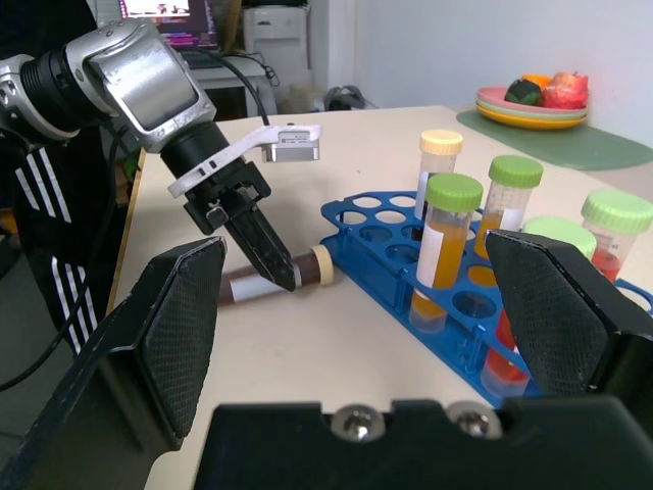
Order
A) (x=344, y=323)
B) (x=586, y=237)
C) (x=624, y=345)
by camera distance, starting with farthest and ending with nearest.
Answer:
(x=344, y=323)
(x=586, y=237)
(x=624, y=345)

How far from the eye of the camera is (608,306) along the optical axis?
6.4cm

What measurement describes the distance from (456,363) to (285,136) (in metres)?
0.19

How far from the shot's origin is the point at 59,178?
0.66 m

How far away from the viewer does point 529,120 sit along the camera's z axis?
26.97 inches

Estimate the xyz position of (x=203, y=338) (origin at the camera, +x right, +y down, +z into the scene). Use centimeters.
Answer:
(-2.5, 2.0, 8.6)

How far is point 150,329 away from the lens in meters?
0.06

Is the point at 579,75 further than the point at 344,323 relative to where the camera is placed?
Yes

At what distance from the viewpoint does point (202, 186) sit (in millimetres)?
271

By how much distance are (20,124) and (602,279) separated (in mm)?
365

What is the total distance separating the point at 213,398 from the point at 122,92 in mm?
202

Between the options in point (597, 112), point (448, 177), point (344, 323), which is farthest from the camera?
point (597, 112)

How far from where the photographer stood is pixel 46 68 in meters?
0.28

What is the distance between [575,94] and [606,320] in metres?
0.81

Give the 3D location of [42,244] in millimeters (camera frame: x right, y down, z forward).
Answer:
(-506, 3, 722)

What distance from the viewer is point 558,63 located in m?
0.75

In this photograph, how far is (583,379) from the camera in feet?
0.22

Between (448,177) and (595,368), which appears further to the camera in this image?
(448,177)

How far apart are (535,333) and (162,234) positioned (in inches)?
15.67

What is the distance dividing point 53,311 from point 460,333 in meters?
0.82

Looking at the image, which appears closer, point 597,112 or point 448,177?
point 448,177

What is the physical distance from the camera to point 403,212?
0.36m

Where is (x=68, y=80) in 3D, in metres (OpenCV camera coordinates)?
(-0.175, -0.113, 0.276)
